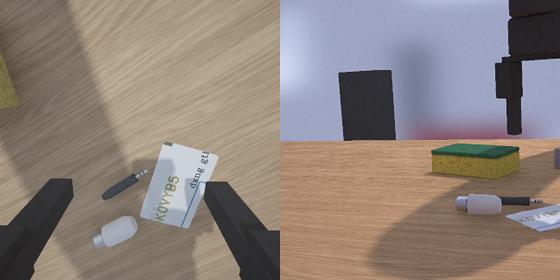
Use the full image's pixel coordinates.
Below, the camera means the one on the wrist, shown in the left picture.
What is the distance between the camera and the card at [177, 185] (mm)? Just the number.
189

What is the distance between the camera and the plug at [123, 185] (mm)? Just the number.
181

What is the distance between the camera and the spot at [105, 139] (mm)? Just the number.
177

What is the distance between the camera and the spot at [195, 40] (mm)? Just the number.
153

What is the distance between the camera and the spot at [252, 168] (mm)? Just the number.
183

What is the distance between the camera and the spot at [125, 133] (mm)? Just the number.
176

